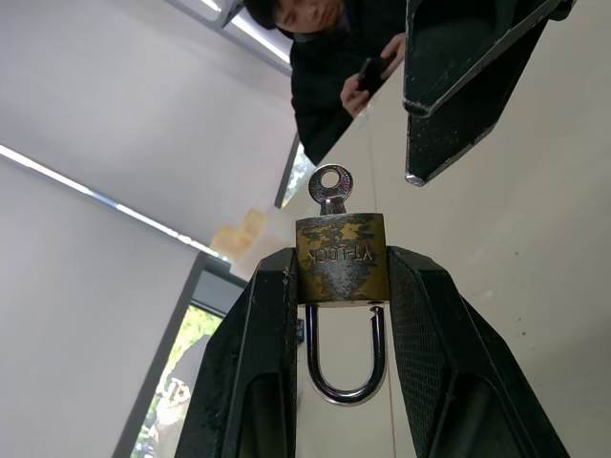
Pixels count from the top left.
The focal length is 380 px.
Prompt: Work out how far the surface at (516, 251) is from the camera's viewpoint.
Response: 23.0 cm

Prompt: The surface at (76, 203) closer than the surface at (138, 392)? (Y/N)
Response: N

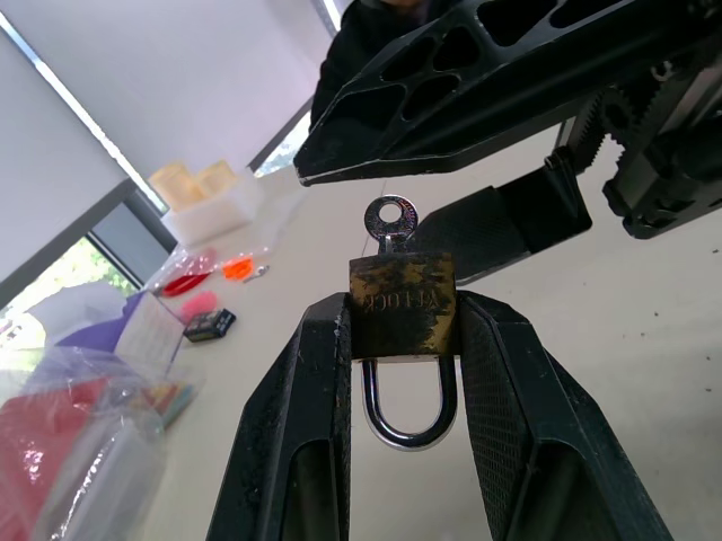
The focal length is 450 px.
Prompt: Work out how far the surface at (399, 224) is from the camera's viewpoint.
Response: 10.2 cm

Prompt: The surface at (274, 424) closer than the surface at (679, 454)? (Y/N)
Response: Y

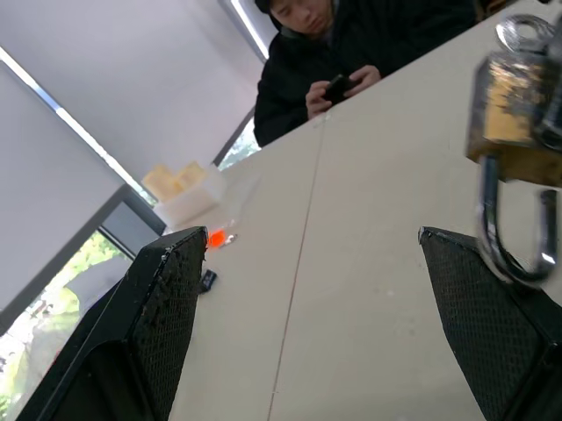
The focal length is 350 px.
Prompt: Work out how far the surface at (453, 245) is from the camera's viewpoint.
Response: 8.2 cm

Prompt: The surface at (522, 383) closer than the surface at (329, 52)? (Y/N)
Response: Y

